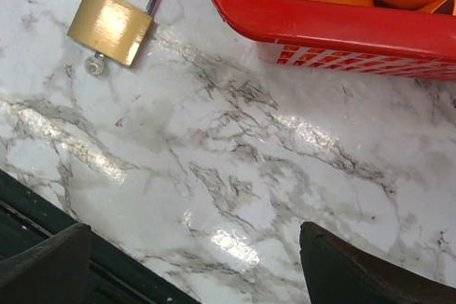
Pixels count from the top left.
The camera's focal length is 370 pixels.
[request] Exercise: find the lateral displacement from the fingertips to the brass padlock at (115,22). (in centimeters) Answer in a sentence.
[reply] Measured sideways from the fingers, the position of the brass padlock at (115,22) is 7.7 centimeters to the left.
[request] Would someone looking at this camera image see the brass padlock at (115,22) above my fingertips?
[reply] Yes.
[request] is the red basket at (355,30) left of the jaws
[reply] No.
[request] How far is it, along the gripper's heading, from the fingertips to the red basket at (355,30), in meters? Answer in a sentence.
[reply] For the fingertips to be even with the red basket at (355,30), the arm must advance 0.031 meters.
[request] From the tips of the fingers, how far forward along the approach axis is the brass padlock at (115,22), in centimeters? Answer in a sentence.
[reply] Along where the gripper points, the separation between its tips and the brass padlock at (115,22) is 24.4 centimeters.
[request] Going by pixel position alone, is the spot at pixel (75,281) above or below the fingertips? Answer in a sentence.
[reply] In the frame, the spot at pixel (75,281) is below the fingertips.
